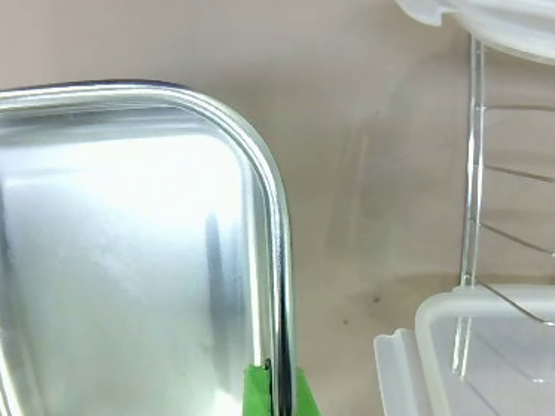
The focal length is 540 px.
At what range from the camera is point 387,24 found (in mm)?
324

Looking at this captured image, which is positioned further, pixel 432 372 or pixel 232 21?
pixel 232 21

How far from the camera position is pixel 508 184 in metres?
0.341

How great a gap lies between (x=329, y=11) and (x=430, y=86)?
80 millimetres

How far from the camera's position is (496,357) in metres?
0.361

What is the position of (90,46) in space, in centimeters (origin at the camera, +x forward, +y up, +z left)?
(32.6, 10.6, 12.0)

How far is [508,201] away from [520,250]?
0.118 feet

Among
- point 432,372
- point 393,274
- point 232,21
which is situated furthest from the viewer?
point 393,274

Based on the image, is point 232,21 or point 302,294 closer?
point 232,21

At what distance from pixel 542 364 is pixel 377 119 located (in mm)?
222

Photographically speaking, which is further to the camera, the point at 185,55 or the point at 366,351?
the point at 366,351

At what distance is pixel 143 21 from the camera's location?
0.323 metres

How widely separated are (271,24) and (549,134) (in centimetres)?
19.9

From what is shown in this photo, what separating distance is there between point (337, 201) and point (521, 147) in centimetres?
13.1

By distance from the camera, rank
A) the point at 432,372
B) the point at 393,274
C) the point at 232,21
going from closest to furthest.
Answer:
the point at 432,372
the point at 232,21
the point at 393,274

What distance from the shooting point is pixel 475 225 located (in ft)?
1.132

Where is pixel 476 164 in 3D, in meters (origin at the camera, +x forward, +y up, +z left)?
(0.339, 0.030, -0.131)

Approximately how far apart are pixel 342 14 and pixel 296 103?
0.211 ft

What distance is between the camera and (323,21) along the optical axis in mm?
324

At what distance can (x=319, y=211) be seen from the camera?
13.53 inches

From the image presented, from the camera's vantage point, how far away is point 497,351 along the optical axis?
0.360 metres

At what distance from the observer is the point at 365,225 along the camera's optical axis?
0.345m

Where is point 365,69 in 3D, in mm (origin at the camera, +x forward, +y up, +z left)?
(329, 87, -55)
